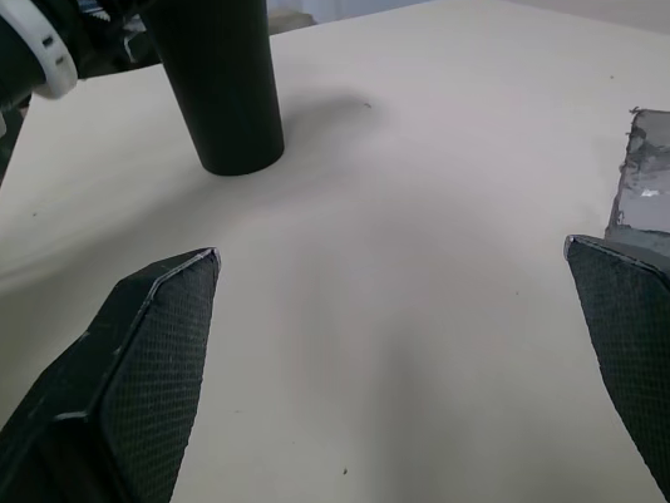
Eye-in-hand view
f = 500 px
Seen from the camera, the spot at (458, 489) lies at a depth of 0.14 m.
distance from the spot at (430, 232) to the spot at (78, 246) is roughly 0.20 m
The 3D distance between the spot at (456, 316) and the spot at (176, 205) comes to 0.19 m.
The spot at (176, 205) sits 0.31 m from the camera.
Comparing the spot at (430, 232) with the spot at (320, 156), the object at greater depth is the spot at (320, 156).
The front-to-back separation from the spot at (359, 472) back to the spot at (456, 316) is 0.05 m.
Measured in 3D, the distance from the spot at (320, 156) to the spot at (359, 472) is 0.22 m.
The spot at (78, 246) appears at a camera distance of 0.29 m.
